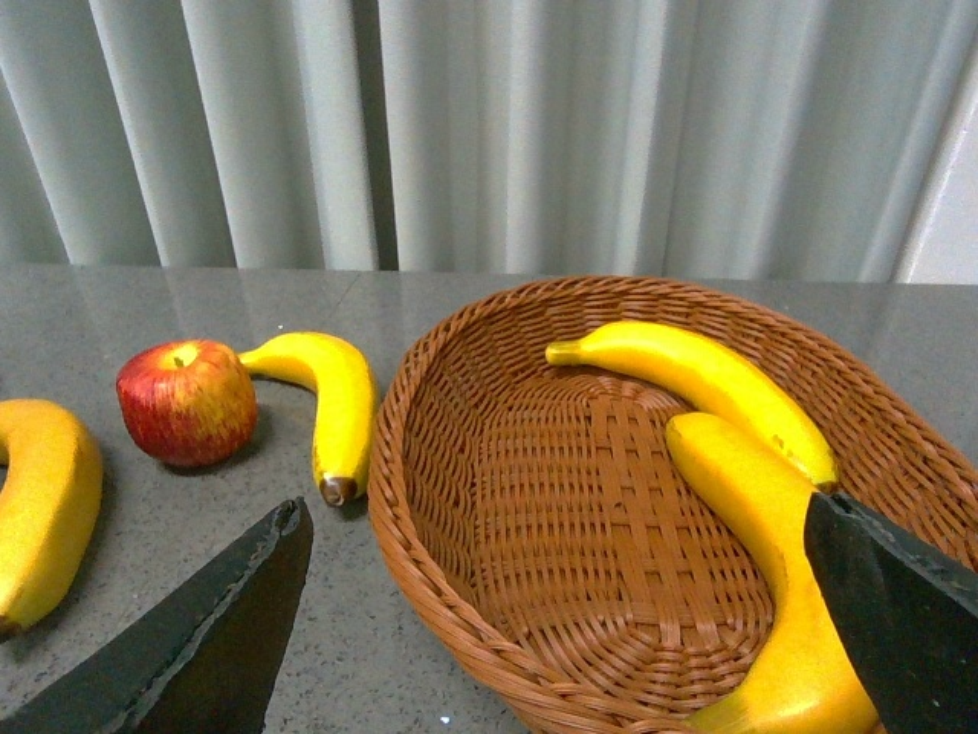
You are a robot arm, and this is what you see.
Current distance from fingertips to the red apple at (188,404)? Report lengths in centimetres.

28.5cm

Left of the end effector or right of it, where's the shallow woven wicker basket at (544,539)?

Right

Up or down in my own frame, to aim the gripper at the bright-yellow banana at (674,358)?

Down

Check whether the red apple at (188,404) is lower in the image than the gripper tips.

Nope

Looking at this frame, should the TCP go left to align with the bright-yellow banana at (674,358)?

Nope

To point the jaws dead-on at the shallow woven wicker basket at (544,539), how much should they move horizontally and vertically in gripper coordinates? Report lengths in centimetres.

1.8cm right; 14.7cm down

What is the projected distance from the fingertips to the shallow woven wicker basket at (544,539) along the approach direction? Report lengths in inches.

5.5in

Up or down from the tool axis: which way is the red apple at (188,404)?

Down

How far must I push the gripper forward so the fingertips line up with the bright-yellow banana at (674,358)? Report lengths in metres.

0.265m

